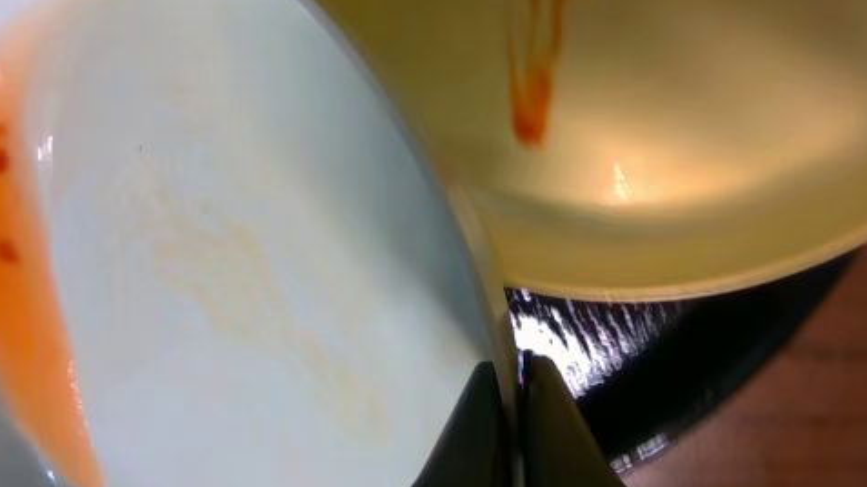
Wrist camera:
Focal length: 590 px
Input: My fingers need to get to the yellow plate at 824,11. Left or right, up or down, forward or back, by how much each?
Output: right 7.3 cm, up 5.3 cm, forward 6.6 cm
